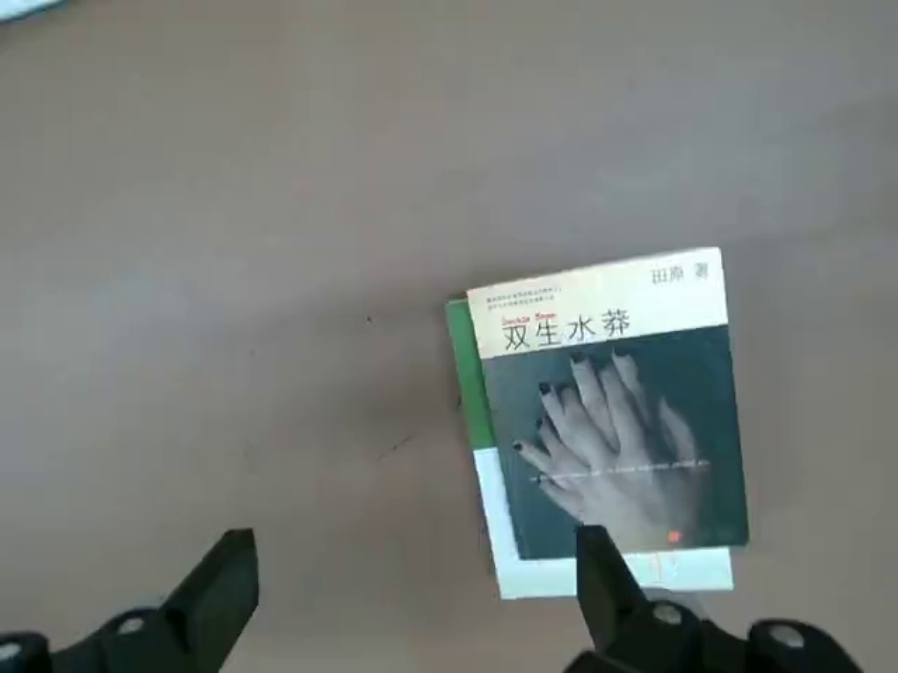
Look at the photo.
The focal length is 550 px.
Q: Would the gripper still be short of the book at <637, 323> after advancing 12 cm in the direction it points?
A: yes
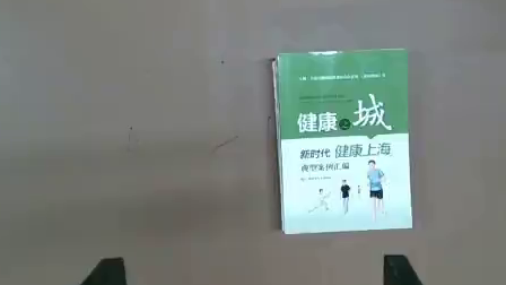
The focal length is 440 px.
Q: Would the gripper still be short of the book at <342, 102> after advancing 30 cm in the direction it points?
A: yes
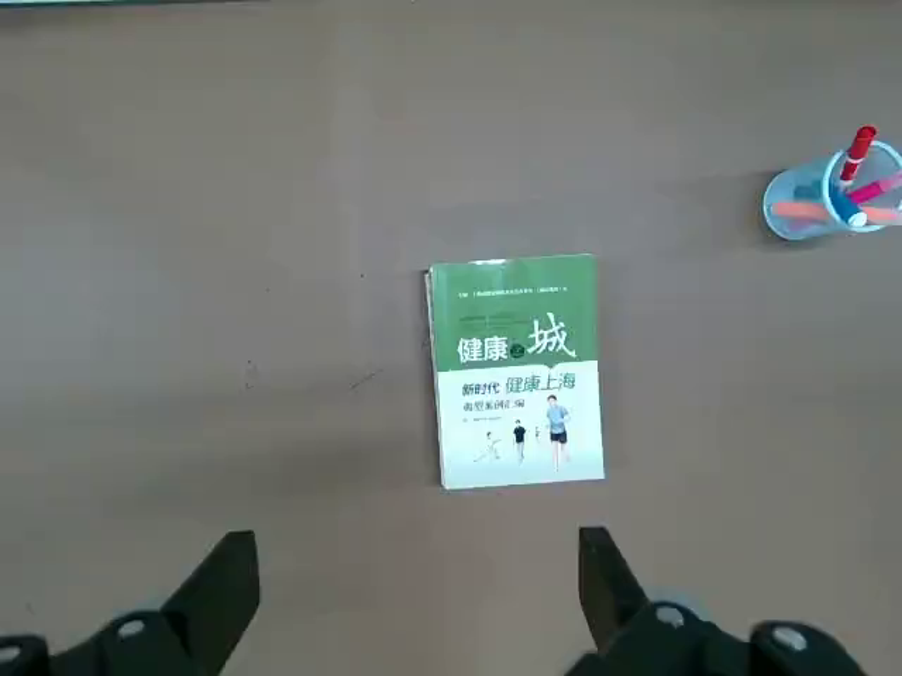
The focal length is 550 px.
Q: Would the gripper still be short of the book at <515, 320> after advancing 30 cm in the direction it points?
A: yes
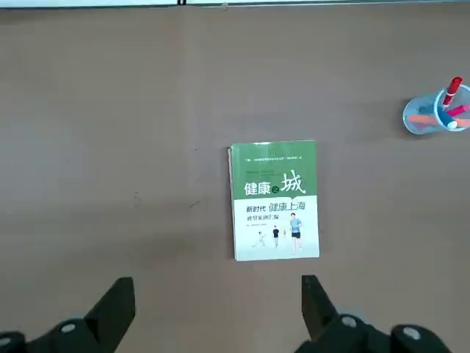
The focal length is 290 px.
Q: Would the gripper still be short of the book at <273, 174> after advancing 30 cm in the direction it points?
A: yes
